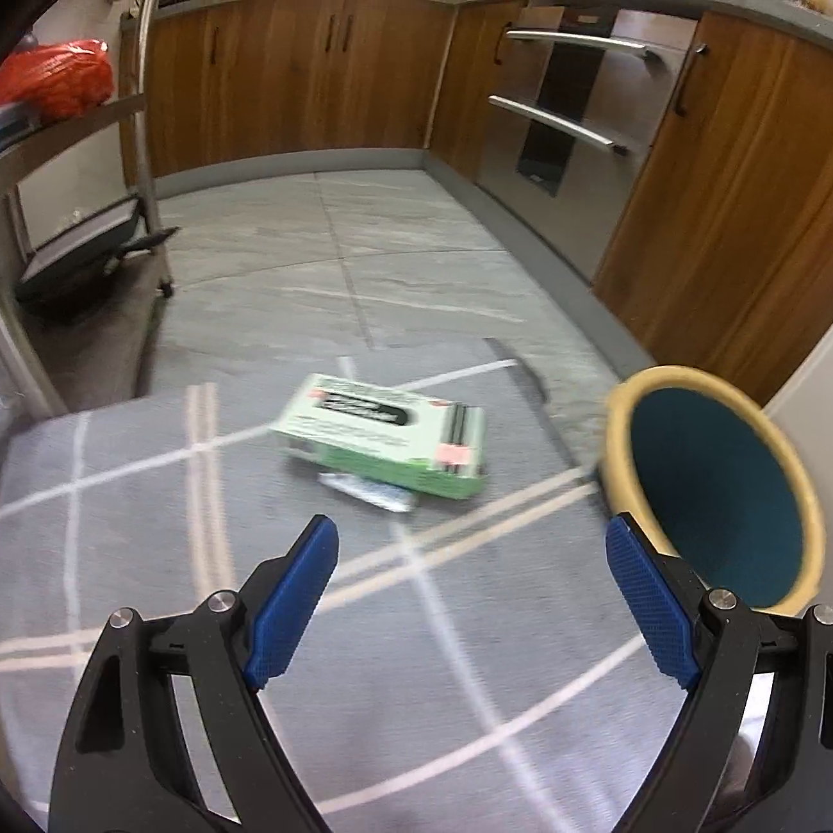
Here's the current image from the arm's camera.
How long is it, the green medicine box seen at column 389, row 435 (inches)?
5.2 inches
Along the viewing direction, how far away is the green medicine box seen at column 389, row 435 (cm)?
24.2 centimetres
